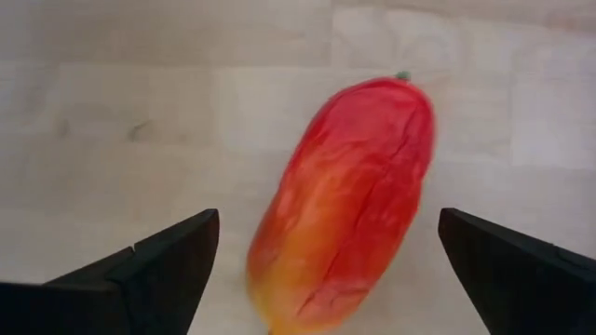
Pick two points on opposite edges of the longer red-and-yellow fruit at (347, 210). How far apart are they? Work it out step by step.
True span ≈ 5.2 cm
Opposite edges: (282, 178), (402, 238)
Span in the image = √((402 - 282)² + (238 - 178)²) = 134 px
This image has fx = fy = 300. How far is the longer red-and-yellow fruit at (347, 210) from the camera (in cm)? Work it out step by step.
Distance from the camera = focal length × true span / span in the image = 300 × 5.2 / 134 = 11.6 cm
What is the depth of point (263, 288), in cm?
12.2
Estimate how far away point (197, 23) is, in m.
0.182
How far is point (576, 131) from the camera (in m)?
0.147
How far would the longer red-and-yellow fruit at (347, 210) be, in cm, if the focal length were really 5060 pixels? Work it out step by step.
Distance from the camera = focal length × true span / span in the image = 5060 × 5.2 / 134 = 196.4 cm
